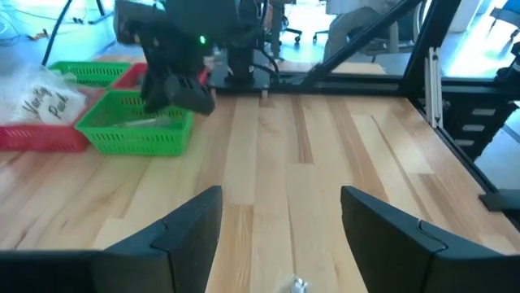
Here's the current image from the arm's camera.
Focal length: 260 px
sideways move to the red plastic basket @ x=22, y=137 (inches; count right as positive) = -14.1
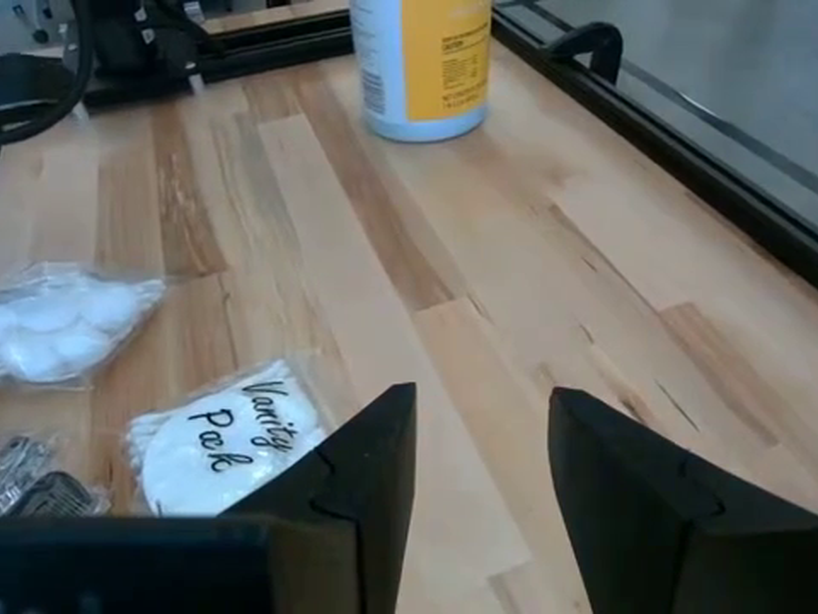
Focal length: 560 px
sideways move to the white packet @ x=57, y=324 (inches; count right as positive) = -8.2
